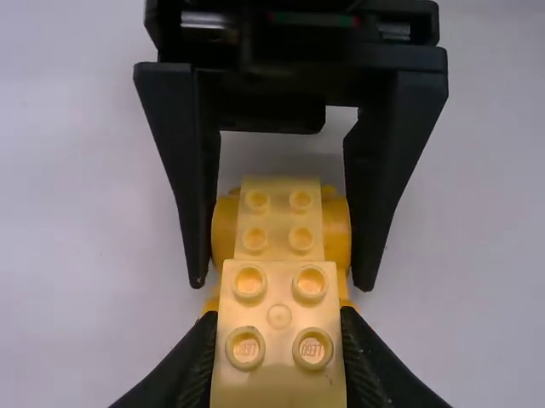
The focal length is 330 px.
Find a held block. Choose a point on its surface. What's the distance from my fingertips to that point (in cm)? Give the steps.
Where the fingertips would meet: pixel (281, 327), depth ≈ 9.5 cm
Held block: pixel (280, 382), depth ≈ 7.7 cm
Forward = object depth - fingertip depth = 7.7 - 9.5 = -1.8 cm
Right of the fingertips ≈ 0.0 cm
Down from the fingertips ≈ 0.6 cm
Straight-line distance = √(forward² + right² + down²) = √((-1.8)² + 0.0² + 0.6²) = 1.9 cm
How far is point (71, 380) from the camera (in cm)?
13.3
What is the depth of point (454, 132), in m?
0.200
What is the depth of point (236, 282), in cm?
9.0
